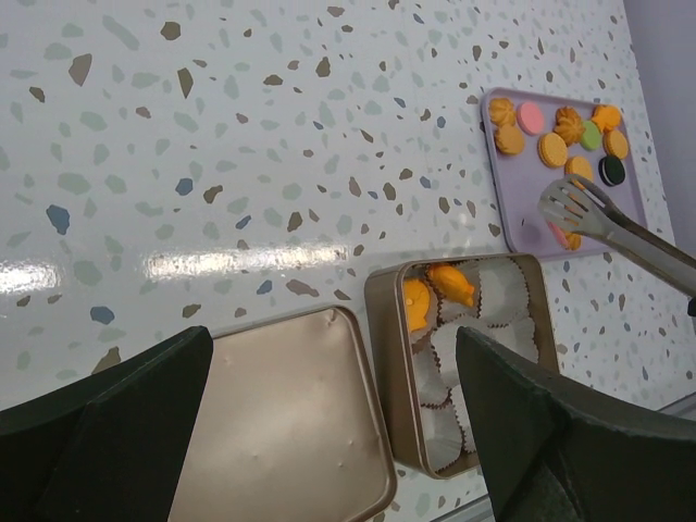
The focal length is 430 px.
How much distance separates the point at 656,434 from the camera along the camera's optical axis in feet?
0.180

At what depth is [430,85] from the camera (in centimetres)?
48.3

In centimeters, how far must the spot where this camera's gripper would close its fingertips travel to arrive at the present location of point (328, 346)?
23.0

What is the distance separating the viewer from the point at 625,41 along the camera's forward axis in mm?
724

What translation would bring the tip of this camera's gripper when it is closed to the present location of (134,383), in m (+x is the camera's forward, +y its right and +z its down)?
(-0.054, -0.042, 0.002)

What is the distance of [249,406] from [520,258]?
0.303m

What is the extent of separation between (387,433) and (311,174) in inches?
9.69

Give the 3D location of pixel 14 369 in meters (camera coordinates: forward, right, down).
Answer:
(0.269, -0.219, 0.067)

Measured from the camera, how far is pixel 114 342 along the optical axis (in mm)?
298

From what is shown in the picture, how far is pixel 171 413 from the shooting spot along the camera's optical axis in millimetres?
114

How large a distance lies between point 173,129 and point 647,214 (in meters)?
0.700

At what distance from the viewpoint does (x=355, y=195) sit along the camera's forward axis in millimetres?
413

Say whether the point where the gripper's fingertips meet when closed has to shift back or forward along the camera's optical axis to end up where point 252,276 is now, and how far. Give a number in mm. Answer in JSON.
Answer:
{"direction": "forward", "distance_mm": 204}

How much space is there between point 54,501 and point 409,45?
512mm

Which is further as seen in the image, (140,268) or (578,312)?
(578,312)

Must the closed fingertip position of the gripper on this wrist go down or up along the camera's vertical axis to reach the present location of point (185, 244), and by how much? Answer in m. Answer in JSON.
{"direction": "up", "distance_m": 0.040}

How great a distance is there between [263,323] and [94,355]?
0.121 meters

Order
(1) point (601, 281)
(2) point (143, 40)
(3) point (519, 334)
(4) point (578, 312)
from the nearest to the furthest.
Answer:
(2) point (143, 40)
(3) point (519, 334)
(4) point (578, 312)
(1) point (601, 281)

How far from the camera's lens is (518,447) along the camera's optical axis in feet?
0.307

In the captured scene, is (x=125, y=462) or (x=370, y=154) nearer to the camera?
(x=125, y=462)

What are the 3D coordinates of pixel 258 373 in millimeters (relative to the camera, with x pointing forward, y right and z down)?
(341, -78, 88)

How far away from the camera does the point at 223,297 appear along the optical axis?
0.339 m

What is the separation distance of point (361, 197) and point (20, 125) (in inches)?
10.67

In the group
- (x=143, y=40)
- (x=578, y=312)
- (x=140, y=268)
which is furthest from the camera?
(x=578, y=312)

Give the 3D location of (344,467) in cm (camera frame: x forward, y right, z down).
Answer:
(36.3, -0.9, 17.4)

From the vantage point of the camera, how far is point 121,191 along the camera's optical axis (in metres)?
0.314

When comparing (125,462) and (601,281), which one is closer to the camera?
(125,462)
